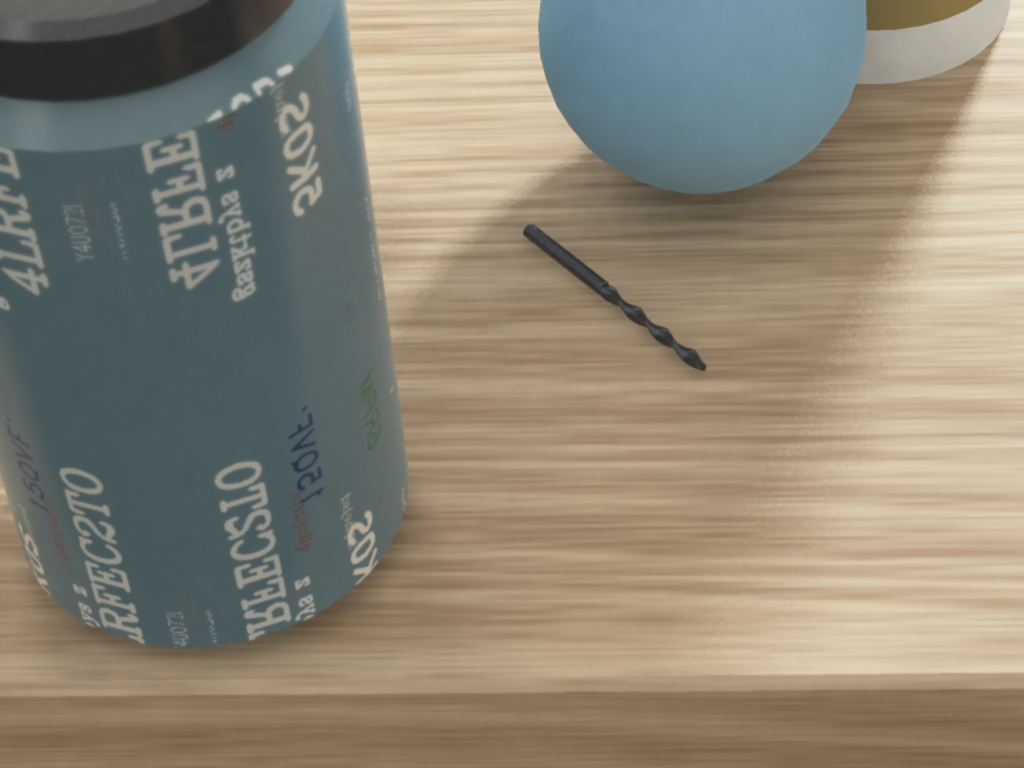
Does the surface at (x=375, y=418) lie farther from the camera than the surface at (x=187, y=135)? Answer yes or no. yes
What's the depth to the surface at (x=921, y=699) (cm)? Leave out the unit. 45.4
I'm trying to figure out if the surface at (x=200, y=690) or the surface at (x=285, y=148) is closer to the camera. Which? surface at (x=285, y=148)
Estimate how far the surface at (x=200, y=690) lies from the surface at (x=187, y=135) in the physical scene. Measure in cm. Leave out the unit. 12.6
